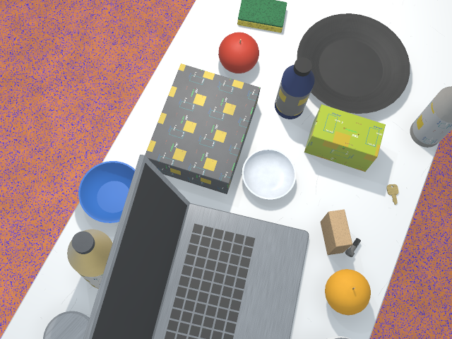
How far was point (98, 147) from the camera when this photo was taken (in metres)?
1.82

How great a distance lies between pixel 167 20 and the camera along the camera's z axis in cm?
199.1

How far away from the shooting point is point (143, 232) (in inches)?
34.98

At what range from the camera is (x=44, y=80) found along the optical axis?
188.9 cm

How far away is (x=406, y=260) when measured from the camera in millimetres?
1745

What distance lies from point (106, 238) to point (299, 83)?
0.42 metres

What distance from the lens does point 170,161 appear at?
1.02m

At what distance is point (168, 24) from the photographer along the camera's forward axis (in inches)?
78.22

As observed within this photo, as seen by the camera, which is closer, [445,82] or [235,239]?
[235,239]

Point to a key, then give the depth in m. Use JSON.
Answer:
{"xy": [393, 192], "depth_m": 1.084}

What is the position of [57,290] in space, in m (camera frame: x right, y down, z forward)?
(-0.288, 0.207, 0.994)

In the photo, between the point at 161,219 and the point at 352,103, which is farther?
the point at 352,103

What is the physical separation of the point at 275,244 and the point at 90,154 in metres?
0.95

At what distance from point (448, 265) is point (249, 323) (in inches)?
39.09

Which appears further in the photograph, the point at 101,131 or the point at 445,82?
the point at 101,131

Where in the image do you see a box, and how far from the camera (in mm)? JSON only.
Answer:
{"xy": [345, 138], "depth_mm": 1032}

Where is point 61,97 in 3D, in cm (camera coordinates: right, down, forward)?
(-53.0, -23.3, 187.3)

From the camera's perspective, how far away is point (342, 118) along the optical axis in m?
1.05

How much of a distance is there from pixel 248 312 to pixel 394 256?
11.24 inches
